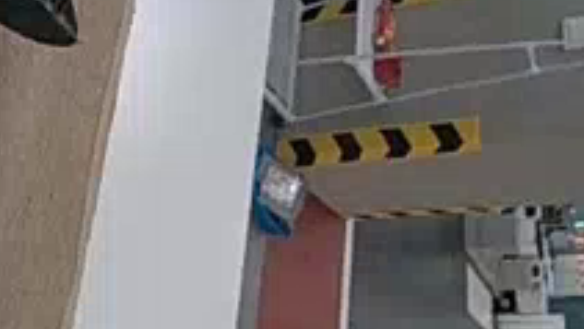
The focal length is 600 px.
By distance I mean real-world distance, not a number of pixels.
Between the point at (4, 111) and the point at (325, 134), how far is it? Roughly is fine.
2.0 metres
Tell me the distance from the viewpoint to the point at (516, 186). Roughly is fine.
The camera is 2.4 metres from the point at (516, 186).
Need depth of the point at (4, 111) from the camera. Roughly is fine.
Close to 0.3 metres.
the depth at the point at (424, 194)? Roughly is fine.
The depth is 2.6 metres.
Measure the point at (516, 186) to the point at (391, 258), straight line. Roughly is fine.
I get 1.5 metres.
